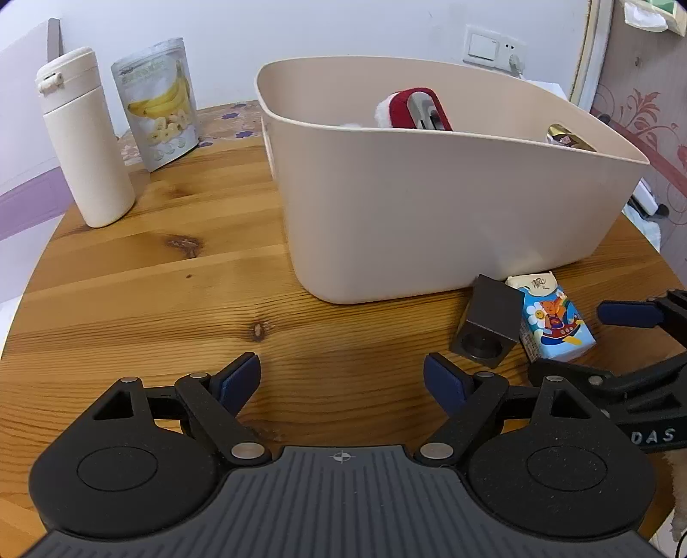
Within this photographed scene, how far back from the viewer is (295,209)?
146mm

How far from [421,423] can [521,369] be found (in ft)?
0.25

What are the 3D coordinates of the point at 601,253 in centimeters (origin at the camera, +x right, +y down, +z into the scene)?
(27.1, -2.9, 25.3)

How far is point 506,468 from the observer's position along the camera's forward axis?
0.05 meters

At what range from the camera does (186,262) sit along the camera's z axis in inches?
8.95

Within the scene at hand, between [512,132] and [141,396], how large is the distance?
409 mm

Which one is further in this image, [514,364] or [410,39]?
[410,39]

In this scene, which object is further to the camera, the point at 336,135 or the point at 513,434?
the point at 336,135

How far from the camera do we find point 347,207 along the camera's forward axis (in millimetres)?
131

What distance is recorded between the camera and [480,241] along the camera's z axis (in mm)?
160

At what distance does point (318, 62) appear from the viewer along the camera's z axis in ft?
0.78

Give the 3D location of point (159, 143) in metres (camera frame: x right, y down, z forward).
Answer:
(-0.223, -0.169, 0.318)

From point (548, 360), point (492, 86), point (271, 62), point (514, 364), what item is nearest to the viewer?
point (548, 360)

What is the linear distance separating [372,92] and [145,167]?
0.28 m

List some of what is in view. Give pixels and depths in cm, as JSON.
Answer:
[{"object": "banana chip pouch", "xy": [161, 107], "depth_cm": 29.9}, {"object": "cream bottle", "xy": [86, 142], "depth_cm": 19.5}, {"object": "gold packet", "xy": [567, 137], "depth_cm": 24.9}, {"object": "round wooden table", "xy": [150, 301], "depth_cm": 20.1}, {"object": "beige plastic bin", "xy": [430, 215], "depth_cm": 14.0}]

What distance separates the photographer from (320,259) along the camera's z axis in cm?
16.3

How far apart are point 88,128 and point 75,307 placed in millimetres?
156

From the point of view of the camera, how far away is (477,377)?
10.0cm
